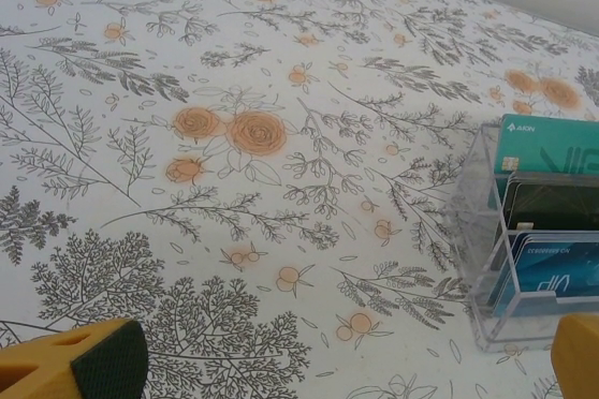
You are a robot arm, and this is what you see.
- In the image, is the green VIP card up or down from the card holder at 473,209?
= up
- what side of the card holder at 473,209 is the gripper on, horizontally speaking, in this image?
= left
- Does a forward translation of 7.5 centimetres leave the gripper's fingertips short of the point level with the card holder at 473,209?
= Yep
